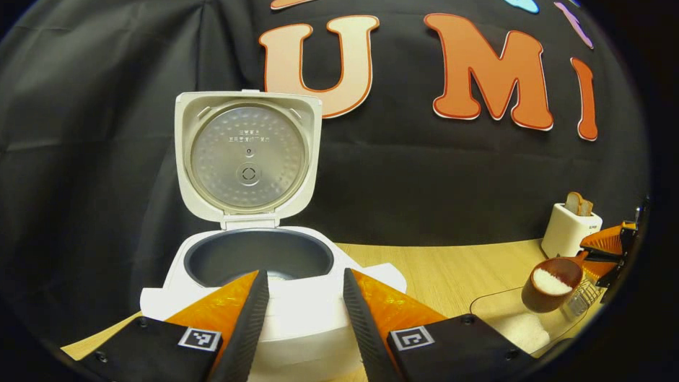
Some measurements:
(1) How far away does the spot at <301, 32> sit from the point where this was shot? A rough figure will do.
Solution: 47 cm
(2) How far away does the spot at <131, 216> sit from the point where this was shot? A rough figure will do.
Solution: 42 cm
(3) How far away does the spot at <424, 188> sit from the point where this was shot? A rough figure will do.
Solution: 53 cm
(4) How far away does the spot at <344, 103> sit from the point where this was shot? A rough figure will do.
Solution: 49 cm
